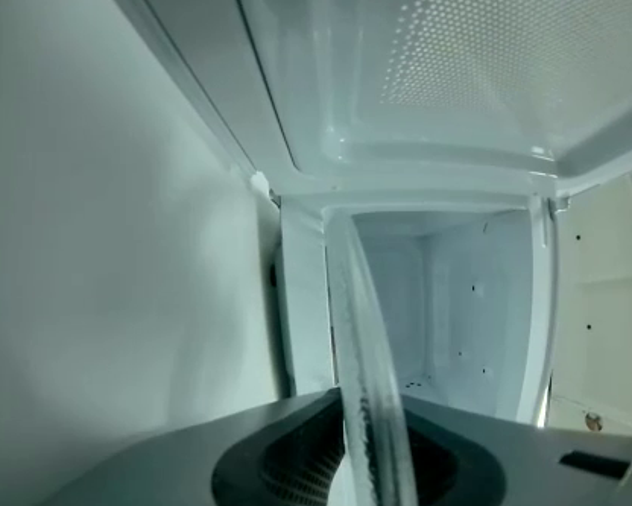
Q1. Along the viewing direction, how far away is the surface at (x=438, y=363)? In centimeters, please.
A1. 31.5 cm

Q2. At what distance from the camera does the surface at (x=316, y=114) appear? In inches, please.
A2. 3.3 in

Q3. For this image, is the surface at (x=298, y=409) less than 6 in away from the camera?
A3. yes

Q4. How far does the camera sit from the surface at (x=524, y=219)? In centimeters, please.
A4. 13.9 cm

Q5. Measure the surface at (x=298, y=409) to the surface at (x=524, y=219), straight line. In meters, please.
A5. 0.206 m

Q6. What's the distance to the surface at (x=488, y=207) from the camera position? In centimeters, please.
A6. 14.1 cm

